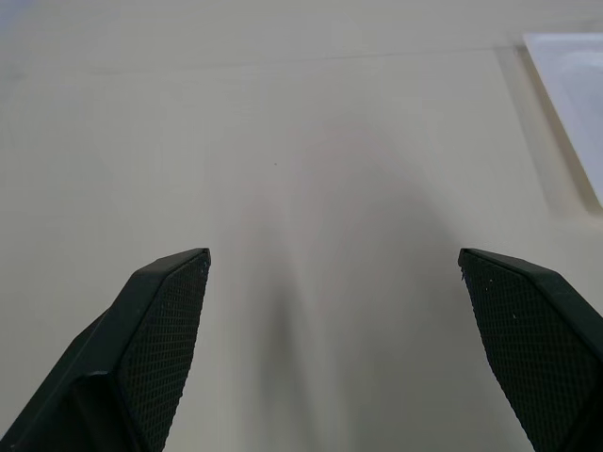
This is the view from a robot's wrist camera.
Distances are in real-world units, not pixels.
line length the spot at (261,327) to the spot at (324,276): 3.7 cm
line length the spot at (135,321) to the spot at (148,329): 0.3 cm
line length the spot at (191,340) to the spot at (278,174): 13.4 cm
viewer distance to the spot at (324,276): 17.6 cm
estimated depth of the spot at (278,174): 20.8 cm
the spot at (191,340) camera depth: 8.7 cm
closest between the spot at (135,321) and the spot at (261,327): The spot at (135,321)
